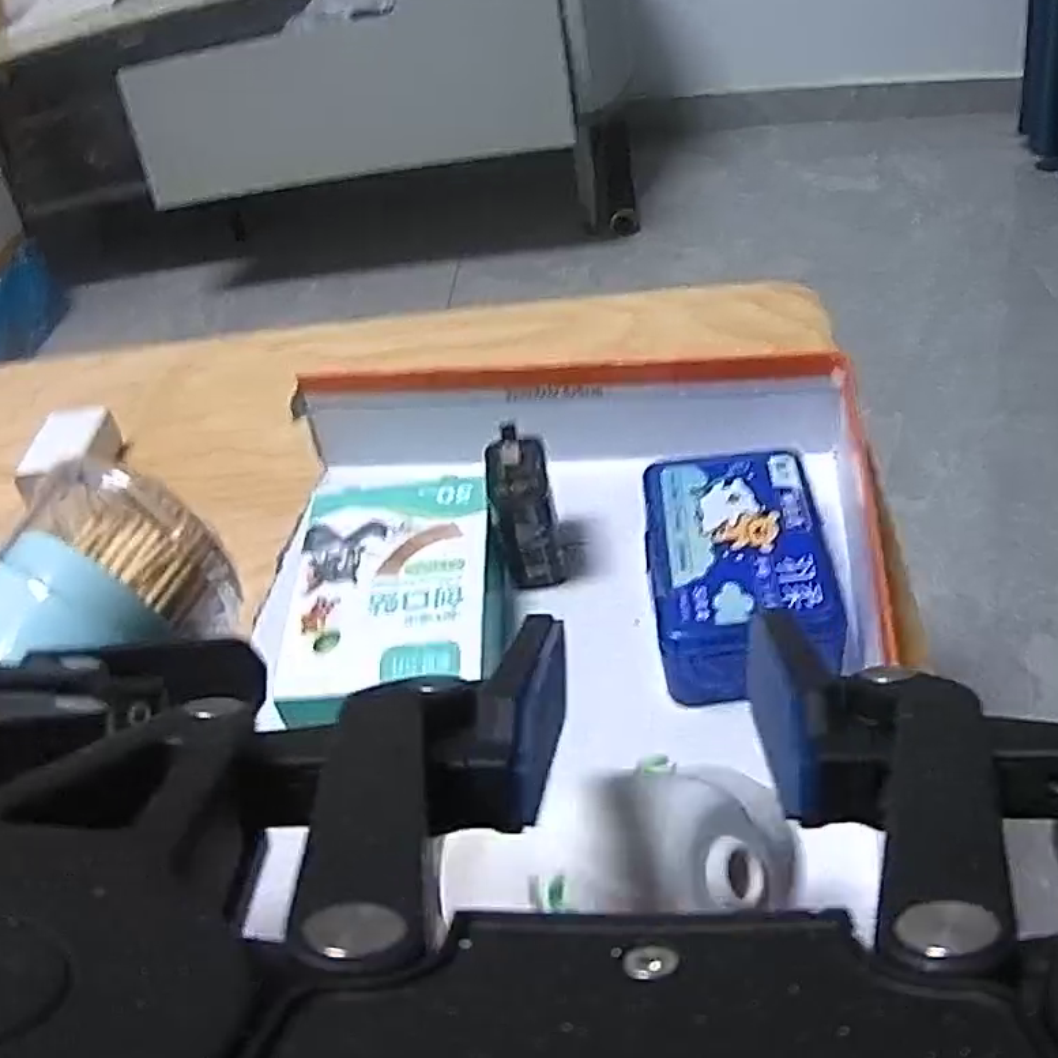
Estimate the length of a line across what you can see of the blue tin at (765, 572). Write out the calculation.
Actual span ~ 5.8 cm
Endpoints: (651, 588), (833, 564)
Span in pixels = sqrt((833 - 651)**2 + (588 - 564)**2) = 184 px
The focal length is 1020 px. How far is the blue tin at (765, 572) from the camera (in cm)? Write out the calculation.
Distance from the camera = focal length * actual span / span in pixels = 1020 * 5.8 / 184 = 32.2 cm
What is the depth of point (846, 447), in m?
0.365
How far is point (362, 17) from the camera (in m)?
1.142
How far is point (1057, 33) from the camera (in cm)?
138.1
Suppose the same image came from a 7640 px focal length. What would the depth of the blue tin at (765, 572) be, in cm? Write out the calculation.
Distance from the camera = focal length * actual span / span in pixels = 7640 * 5.8 / 184 = 240.8 cm
